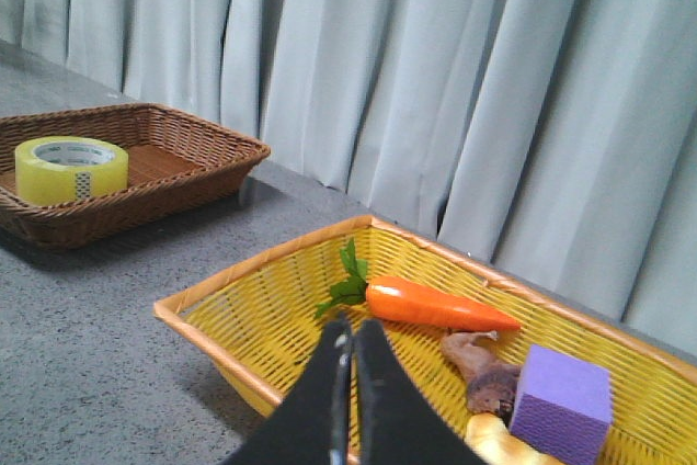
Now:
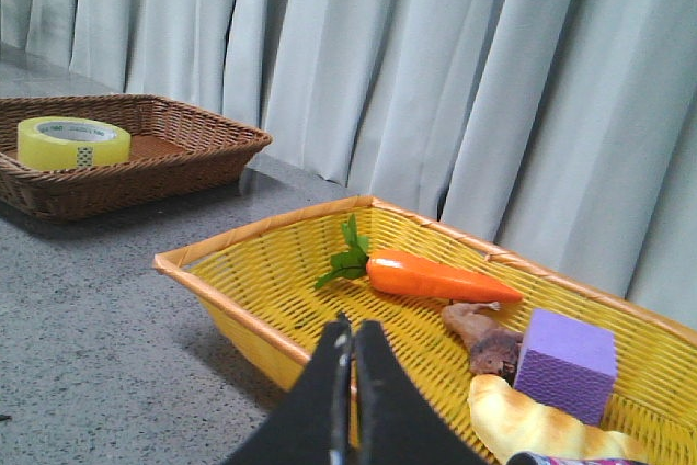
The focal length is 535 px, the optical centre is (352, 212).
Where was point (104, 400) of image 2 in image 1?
[108, 452]
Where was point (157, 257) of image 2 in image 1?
[156, 305]
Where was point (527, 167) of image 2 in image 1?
[527, 179]
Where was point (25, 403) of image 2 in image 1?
[32, 458]
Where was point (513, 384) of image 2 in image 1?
[509, 425]
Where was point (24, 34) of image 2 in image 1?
[18, 30]
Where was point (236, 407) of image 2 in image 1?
hidden
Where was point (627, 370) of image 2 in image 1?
[623, 402]
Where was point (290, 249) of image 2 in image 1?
[290, 279]
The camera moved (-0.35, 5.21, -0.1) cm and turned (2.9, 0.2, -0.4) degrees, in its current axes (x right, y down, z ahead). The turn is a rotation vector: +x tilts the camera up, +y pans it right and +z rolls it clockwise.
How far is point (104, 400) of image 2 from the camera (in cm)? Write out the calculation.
In image 1: (108, 452)
Lens distortion: small
Corrected for the turn = (108, 452) rotated by (-2.9, -0.2, 0.4) degrees = (98, 484)
Shift in y = 484 − 400 = 84 px
Pixels from centre = 484 − 212 = 272 px
Depth = (focal length × move down − pixels from centre × move ahead) / shift = (535 × 5.21 − 272 × (-0.1)) / 84 = (2787.35 − (-27.2)) / 84 = 2814.55 / 84 = 33.5 cm
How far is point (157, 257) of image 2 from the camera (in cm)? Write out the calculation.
In image 1: (156, 305)
Lens distortion: small
Corrected for the turn = (156, 305) rotated by (-2.9, -0.2, 0.4) degrees = (151, 332)
Shift in y = 332 − 257 = 75 px
Pixels from centre = 332 − 212 = 120 px
Depth = (focal length × move down − pixels from centre × move ahead) / shift = (535 × 5.21 − 120 × (-0.1)) / 75 = (2787.35 − (-12)) / 75 = 2799.35 / 75 = 37.3 cm
